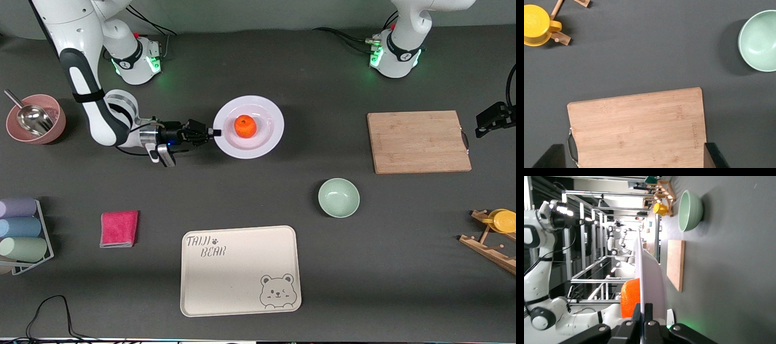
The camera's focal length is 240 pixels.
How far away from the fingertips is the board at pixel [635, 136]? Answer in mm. 444 mm
